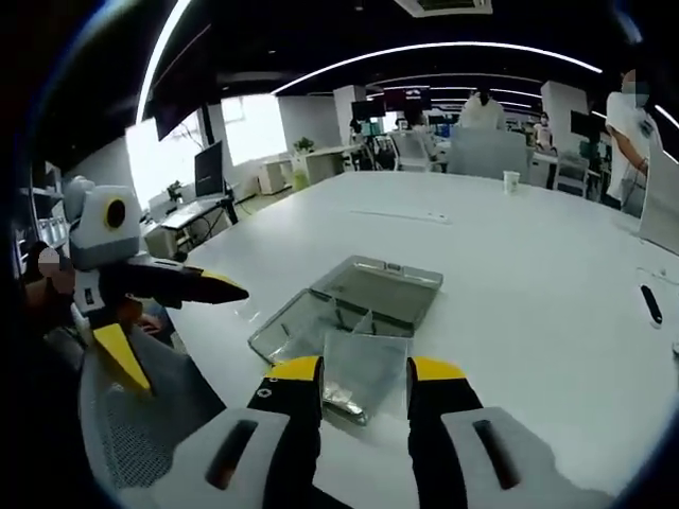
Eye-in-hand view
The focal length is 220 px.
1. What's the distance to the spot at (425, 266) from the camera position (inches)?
15.3
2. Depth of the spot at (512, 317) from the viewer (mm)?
251
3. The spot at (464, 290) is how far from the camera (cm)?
32.2
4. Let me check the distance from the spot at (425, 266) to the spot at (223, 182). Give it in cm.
80.5
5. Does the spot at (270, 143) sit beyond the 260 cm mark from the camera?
yep
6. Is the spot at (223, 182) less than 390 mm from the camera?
nope
